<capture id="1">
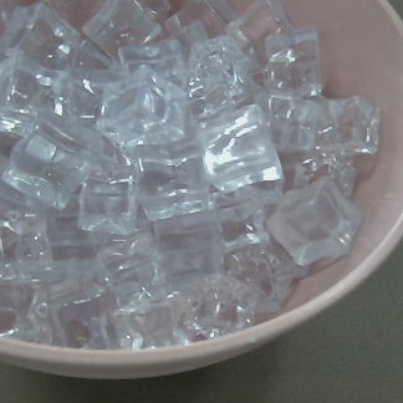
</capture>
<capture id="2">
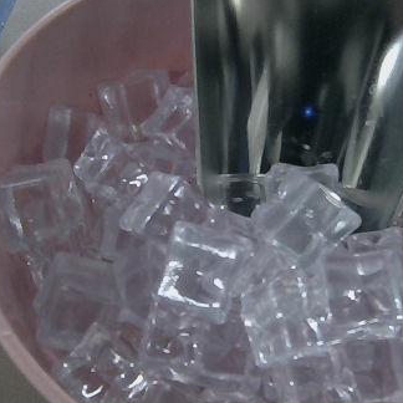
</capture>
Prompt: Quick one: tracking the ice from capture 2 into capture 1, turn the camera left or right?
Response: Right.

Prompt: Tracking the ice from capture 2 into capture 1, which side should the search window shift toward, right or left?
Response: Right.

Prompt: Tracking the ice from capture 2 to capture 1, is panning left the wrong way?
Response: Yes.

